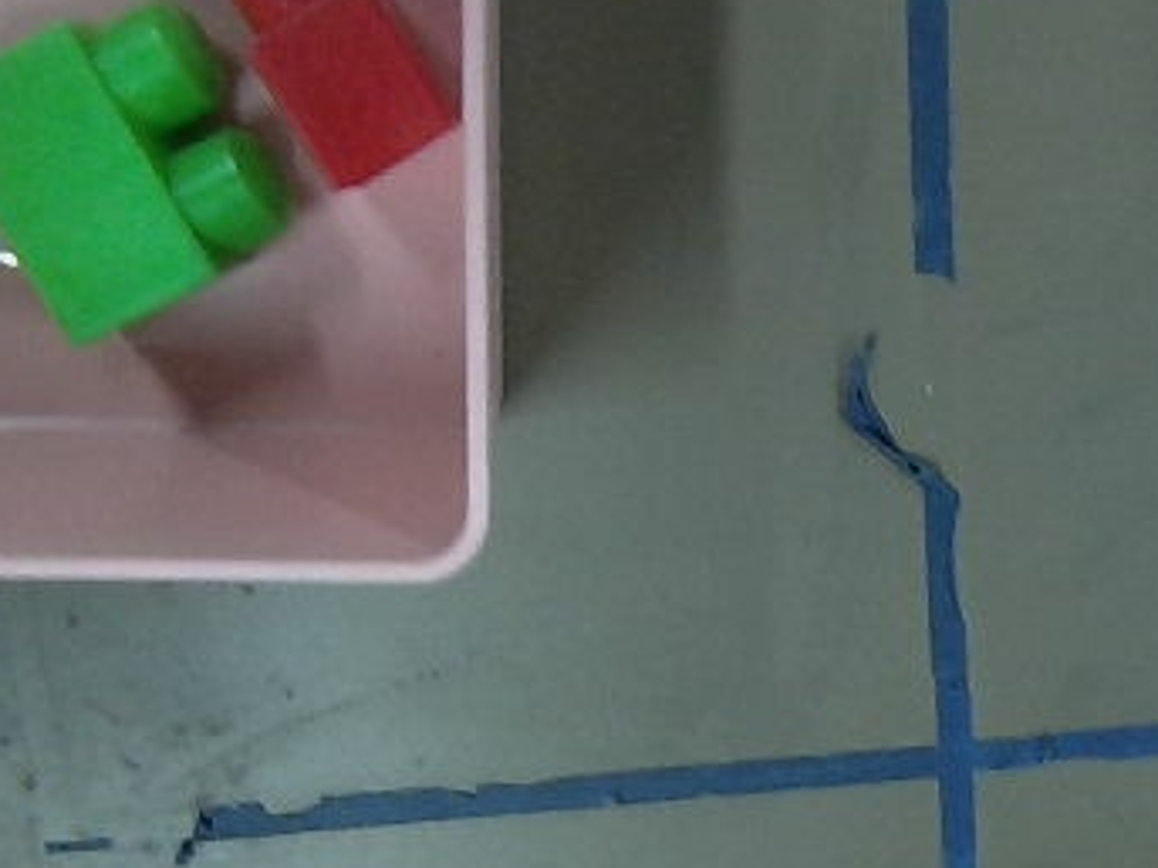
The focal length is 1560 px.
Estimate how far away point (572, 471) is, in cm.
40.6
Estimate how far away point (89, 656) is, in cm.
41.1
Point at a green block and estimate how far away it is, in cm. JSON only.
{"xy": [116, 217], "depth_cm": 34.9}
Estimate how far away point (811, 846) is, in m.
0.44
